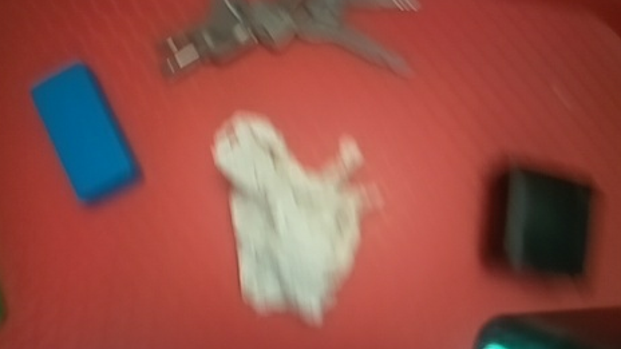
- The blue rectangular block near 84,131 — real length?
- 5.9 cm, roughly.
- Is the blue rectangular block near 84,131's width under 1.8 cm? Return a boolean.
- false
